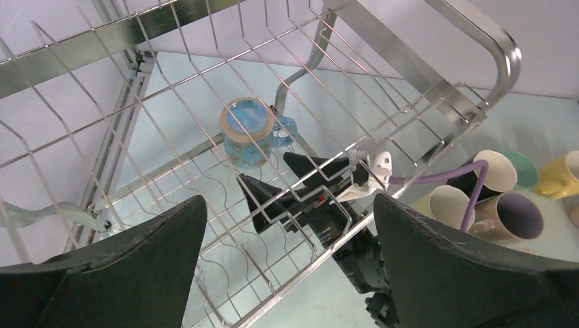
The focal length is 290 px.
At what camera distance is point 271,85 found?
0.688 m

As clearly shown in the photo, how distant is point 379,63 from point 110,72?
610 mm

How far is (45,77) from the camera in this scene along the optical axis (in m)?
0.235

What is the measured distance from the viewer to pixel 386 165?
29.8cm

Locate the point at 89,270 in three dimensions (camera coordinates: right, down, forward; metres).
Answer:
(-0.045, 0.023, 0.064)

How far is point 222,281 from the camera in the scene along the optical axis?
0.466 m

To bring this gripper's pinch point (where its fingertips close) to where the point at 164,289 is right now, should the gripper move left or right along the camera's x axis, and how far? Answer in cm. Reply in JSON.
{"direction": "left", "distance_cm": 4.2}

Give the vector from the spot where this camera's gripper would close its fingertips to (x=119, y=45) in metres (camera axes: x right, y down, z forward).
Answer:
(-0.149, -0.123, 0.106)

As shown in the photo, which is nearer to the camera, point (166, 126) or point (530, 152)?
point (166, 126)

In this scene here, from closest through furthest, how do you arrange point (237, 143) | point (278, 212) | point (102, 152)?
point (278, 212), point (237, 143), point (102, 152)

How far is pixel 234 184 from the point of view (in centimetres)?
53.5

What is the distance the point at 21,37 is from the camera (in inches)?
15.97

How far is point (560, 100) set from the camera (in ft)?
2.570

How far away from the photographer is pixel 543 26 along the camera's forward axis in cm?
59.7

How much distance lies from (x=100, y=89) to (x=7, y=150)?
232 millimetres

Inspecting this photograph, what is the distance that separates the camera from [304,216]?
0.334m

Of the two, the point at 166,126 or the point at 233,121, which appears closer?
the point at 233,121

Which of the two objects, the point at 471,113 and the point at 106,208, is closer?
the point at 471,113

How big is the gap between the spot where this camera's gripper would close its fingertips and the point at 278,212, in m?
0.196

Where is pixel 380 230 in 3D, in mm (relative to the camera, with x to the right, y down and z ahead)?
(42, 31, 138)

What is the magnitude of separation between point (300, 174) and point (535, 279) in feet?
1.265

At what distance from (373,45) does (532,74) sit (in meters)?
0.673

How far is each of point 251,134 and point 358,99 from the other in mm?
352

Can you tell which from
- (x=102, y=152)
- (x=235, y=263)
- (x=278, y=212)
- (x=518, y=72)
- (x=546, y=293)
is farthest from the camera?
(x=102, y=152)

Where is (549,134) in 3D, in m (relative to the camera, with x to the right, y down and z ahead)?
(0.648, -0.078, 0.730)

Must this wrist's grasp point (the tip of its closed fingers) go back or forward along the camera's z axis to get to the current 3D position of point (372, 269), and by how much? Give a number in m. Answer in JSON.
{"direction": "forward", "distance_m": 0.157}

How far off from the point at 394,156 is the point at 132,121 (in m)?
0.570
